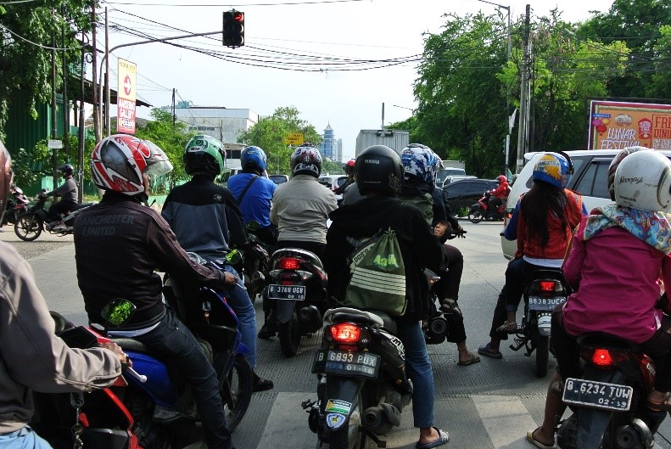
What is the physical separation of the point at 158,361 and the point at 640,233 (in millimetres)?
2490

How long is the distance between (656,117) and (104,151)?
33.9 m

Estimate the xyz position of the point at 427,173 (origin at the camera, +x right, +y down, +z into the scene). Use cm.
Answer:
(74, -40, 660)

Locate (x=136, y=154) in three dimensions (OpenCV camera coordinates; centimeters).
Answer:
(-99, -34, 419)

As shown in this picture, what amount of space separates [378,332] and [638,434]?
4.66 feet

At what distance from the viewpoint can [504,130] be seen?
2026 inches

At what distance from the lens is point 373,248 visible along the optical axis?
4.58 metres

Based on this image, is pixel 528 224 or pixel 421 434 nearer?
pixel 421 434

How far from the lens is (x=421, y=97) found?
62.0 m

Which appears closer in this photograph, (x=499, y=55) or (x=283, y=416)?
(x=283, y=416)

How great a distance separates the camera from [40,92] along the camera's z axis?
3049 centimetres

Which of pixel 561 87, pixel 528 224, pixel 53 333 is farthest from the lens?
pixel 561 87

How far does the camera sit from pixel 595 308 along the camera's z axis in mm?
4108

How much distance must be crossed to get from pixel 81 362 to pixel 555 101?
47.0 m

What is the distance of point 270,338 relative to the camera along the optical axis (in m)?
8.24

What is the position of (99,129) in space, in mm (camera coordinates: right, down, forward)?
(-8797, -3518, 31663)

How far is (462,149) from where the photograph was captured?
57.5 m

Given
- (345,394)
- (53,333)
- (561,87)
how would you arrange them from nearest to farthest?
(53,333)
(345,394)
(561,87)

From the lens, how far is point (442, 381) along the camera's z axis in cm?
657

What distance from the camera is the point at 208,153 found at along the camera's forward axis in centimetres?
585

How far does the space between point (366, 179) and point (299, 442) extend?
172 cm

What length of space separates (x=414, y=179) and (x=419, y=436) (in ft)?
7.06

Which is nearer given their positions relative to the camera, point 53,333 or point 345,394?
point 53,333
